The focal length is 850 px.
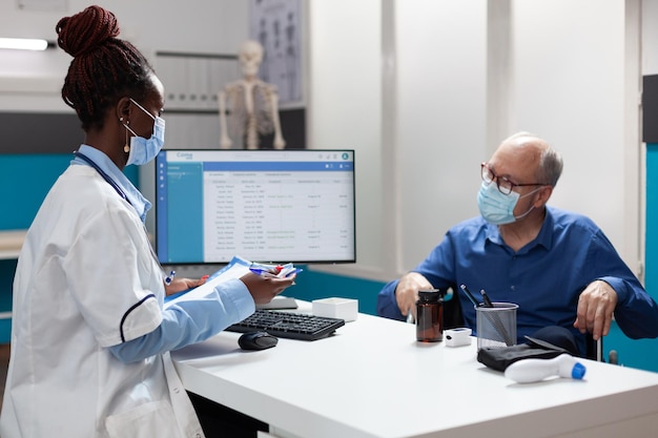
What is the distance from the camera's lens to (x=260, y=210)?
2.39 metres

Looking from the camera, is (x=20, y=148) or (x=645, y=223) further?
(x=20, y=148)

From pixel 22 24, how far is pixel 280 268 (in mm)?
3589

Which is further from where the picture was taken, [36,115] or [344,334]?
[36,115]

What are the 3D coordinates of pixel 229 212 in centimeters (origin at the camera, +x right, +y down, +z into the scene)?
(-28, -2, 239)

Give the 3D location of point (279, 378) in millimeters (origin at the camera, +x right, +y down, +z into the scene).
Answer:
(-90, 287, 1533)

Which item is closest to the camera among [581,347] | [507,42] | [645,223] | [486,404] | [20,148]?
[486,404]

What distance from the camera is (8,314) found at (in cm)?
438

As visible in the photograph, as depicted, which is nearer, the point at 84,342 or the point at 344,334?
the point at 84,342

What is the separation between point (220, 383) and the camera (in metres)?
1.56

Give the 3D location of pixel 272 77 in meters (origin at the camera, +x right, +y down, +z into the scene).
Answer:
(-0.35, -0.88, 5.29)

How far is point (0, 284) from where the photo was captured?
4.80 meters

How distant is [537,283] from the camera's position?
2492 millimetres

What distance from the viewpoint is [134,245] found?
1.57m

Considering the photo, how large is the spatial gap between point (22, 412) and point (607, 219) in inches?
90.3

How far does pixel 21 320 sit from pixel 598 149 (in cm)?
231

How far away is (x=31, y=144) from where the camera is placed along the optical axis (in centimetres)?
482

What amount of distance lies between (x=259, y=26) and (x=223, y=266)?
3206 mm

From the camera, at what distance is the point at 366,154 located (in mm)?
4582

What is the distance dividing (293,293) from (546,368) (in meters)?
3.70

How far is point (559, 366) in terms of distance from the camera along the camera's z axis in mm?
1507

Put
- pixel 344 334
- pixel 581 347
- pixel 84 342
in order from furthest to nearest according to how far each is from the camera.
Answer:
pixel 581 347, pixel 344 334, pixel 84 342

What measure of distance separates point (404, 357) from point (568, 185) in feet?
6.21
